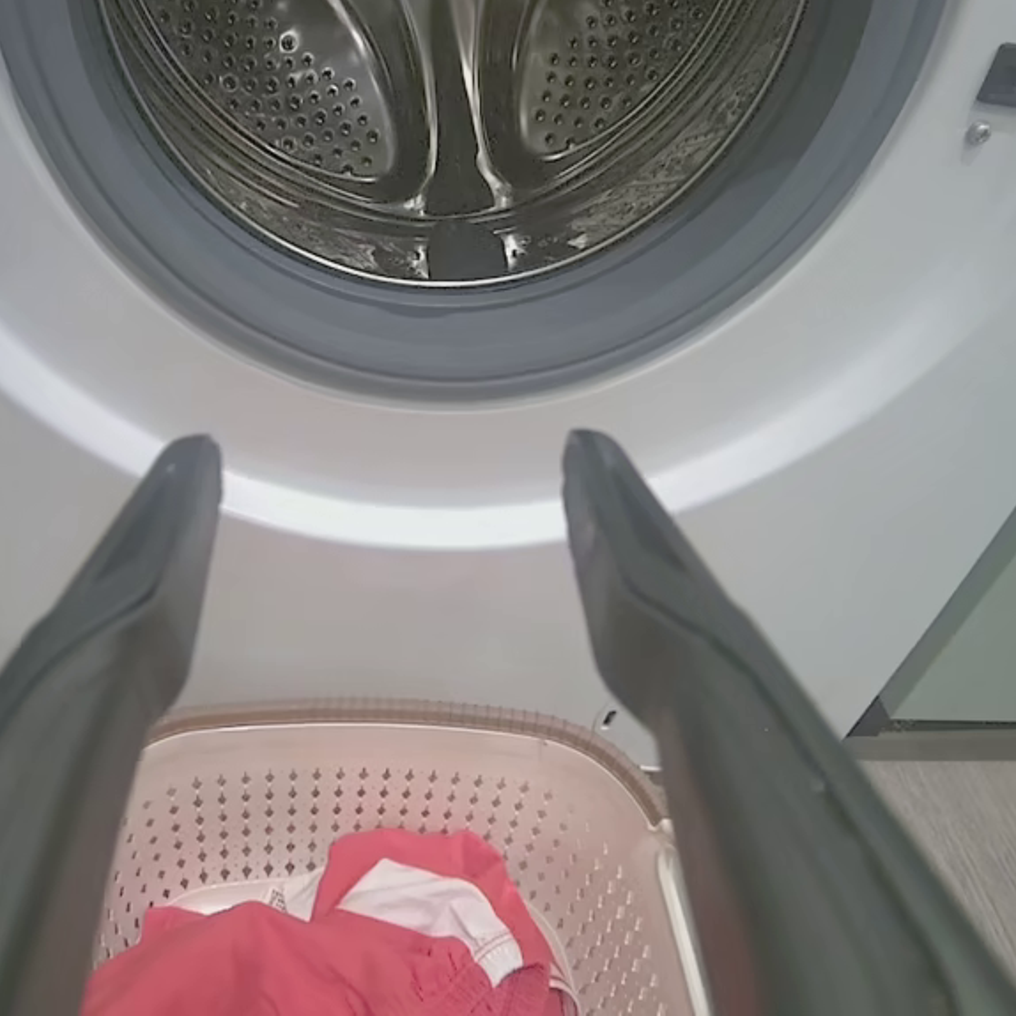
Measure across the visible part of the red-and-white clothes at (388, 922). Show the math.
Real size ≈ 20.9 cm
Edge pixels: (142, 922), (538, 922)
Size in pixels = 538 - 142 = 396 px
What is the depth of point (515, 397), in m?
0.410
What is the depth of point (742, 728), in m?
0.066
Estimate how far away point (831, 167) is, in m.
0.341
